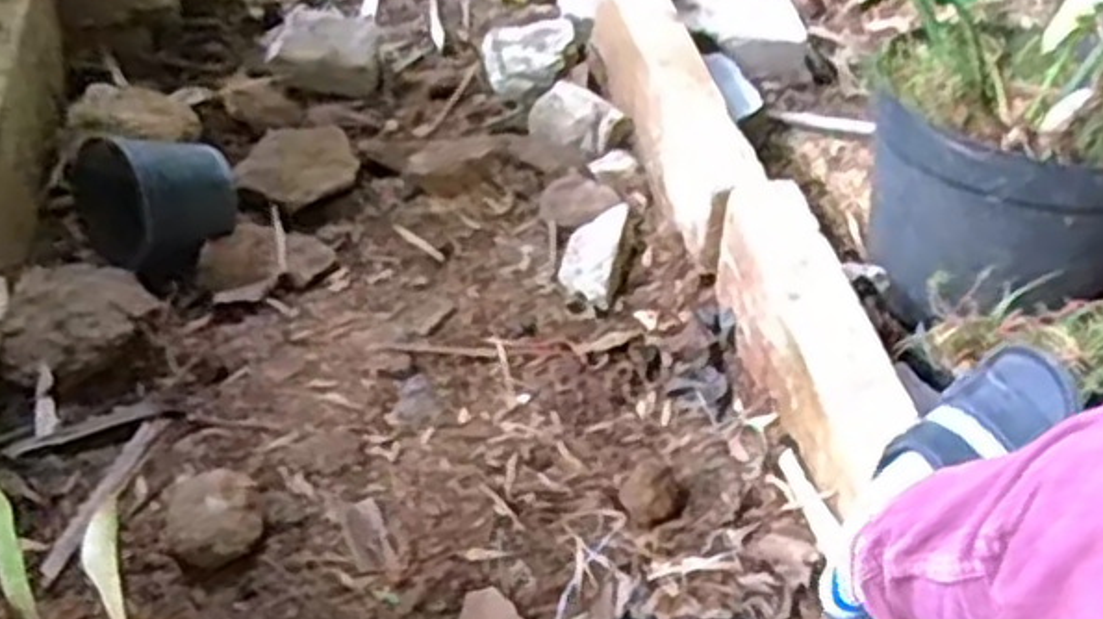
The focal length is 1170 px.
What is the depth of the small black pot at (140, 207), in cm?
128.9
